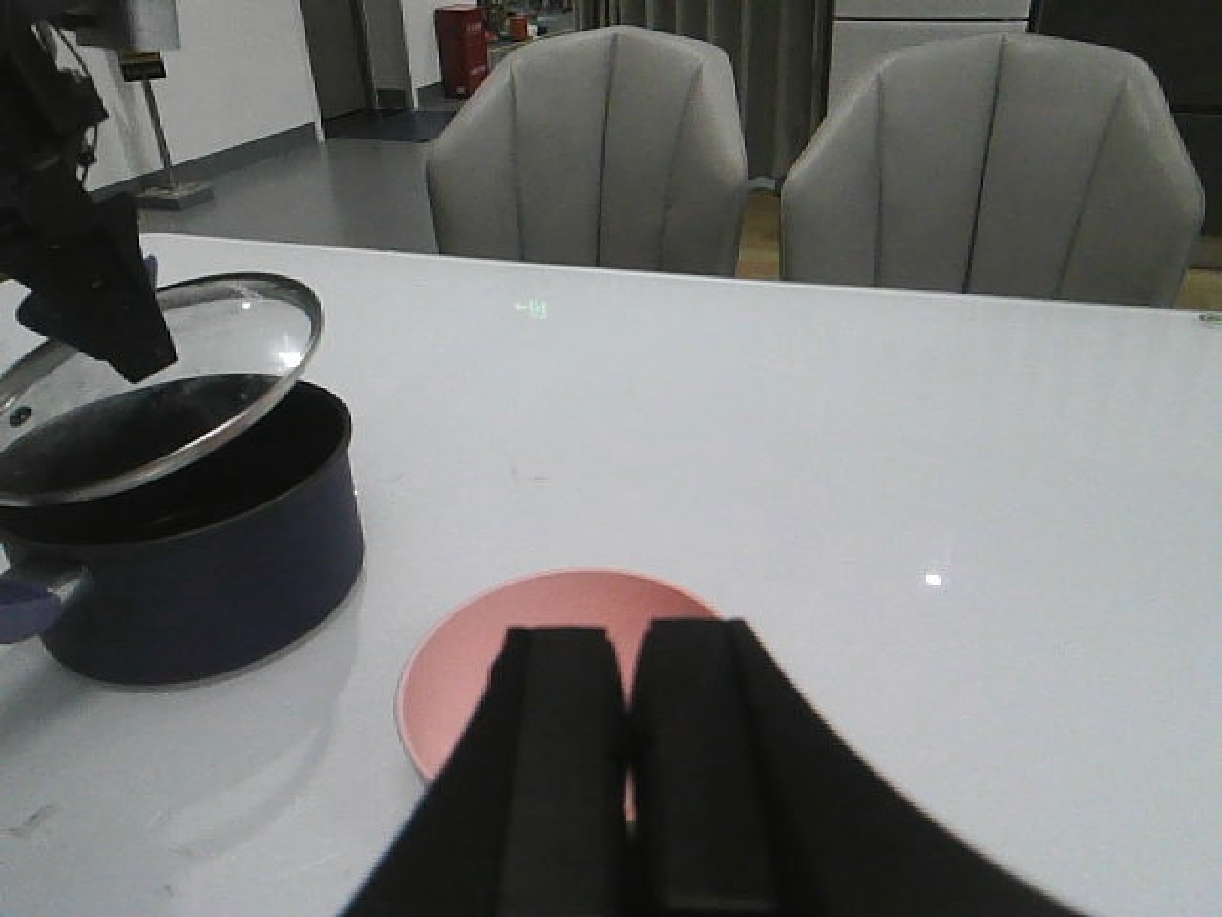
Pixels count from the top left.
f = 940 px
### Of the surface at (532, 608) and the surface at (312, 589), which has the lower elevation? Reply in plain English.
It's the surface at (312, 589).

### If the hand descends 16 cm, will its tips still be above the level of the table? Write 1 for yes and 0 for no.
1

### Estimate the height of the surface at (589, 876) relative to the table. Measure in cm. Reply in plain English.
It's 24.7 cm up.

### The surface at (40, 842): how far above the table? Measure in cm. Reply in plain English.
It's 0.0 cm up.

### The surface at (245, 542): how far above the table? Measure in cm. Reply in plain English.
Its height is 7.5 cm.

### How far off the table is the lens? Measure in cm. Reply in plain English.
It's 31.0 cm up.

